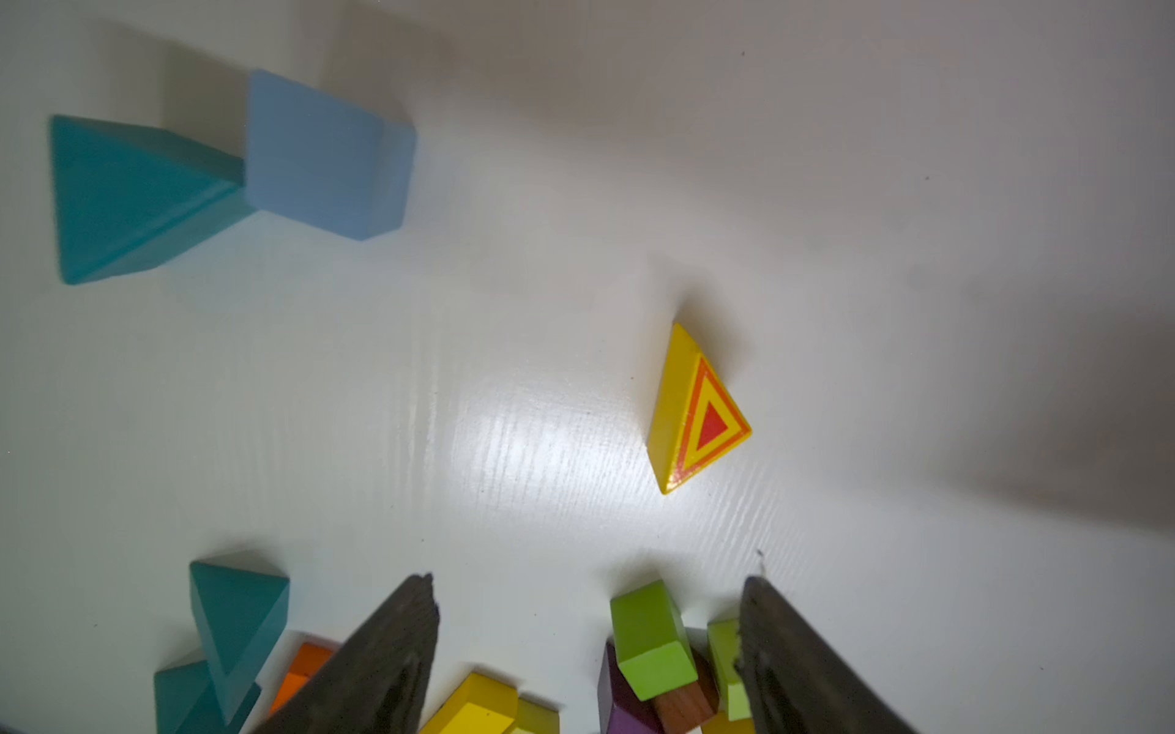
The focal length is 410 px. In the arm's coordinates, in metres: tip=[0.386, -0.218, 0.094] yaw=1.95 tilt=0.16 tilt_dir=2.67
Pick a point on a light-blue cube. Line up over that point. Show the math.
Light-blue cube: at (328, 156)
Spot straight below the gripper: (563, 425)
Gap right in the picture ≈ -0.058 m
Gap up in the picture ≈ 0.090 m
Picture right, in the arm's axes = (cos(yaw), sin(yaw)) = (cos(1.95), sin(1.95)) = (-0.370, 0.929)
Picture up, in the arm's axes = (-sin(yaw), cos(yaw)) = (-0.929, -0.370)
Move = gap right * picture right + gap up * picture up = -0.058 * (-0.370, 0.929) + 0.090 * (-0.929, -0.370) = (-0.062, -0.087) m
Goal = tip + move = (0.386, -0.218) + (-0.062, -0.087) = (0.324, -0.305) m
Distance to move = sqrt((-0.062)^2 + (-0.087)^2) = 0.107 m
Lined up already (within 0.02 m)? 0.107 >= 0.02, so no
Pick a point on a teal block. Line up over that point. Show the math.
Teal block: at (149, 192)
Spot straight below the gripper: (563, 425)
Gap right in the picture ≈ -0.102 m
Gap up in the picture ≈ 0.083 m
Picture right, in the arm's axes = (cos(yaw), sin(yaw)) = (cos(1.95), sin(1.95)) = (-0.370, 0.929)
Picture up, in the arm's axes = (-sin(yaw), cos(yaw)) = (-0.929, -0.370)
Move = gap right * picture right + gap up * picture up = -0.102 * (-0.370, 0.929) + 0.083 * (-0.929, -0.370) = (-0.039, -0.125) m
Goal = tip + move = (0.386, -0.218) + (-0.039, -0.125) = (0.347, -0.343) m
Distance to move = sqrt((-0.039)^2 + (-0.125)^2) = 0.131 m
Lined up already (within 0.02 m)? 0.131 >= 0.02, so no
